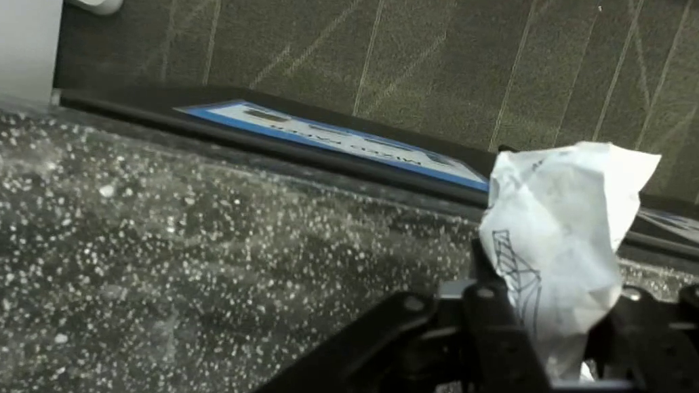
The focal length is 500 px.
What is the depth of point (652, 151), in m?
1.140
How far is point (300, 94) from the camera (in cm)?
103.2
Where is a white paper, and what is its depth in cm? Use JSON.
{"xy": [560, 214], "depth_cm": 13.6}
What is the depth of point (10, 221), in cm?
20.9
